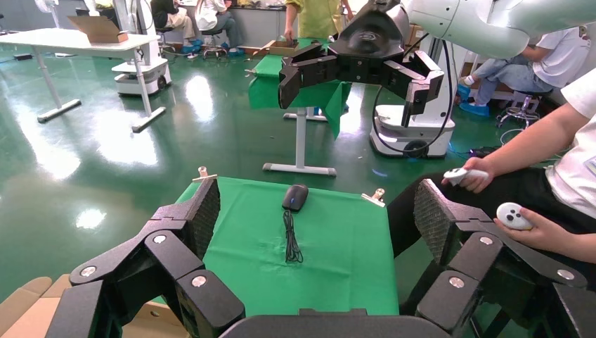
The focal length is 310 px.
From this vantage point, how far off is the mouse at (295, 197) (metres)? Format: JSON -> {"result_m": 0.865}
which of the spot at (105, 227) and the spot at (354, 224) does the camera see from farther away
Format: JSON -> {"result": "spot at (105, 227)"}
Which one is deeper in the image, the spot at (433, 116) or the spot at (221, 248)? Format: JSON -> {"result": "spot at (433, 116)"}
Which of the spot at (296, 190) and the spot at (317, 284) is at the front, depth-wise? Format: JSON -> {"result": "spot at (317, 284)"}
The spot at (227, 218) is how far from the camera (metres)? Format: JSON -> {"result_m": 0.817}
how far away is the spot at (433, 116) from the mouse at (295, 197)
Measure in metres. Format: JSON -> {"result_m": 2.031}
